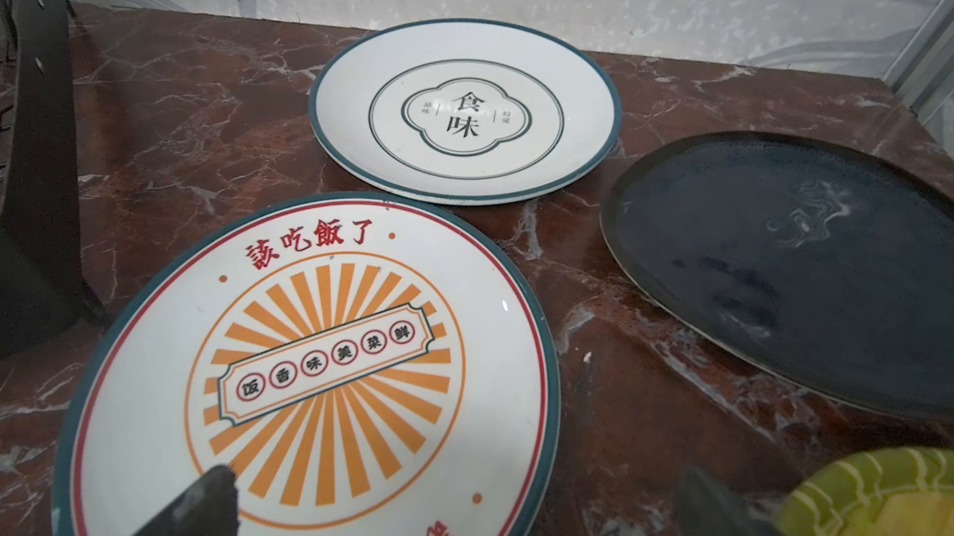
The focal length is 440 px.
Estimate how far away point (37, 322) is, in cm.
16.6
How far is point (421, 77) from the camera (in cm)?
33.5
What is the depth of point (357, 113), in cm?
29.7
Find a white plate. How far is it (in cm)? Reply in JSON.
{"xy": [464, 112], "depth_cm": 30.8}
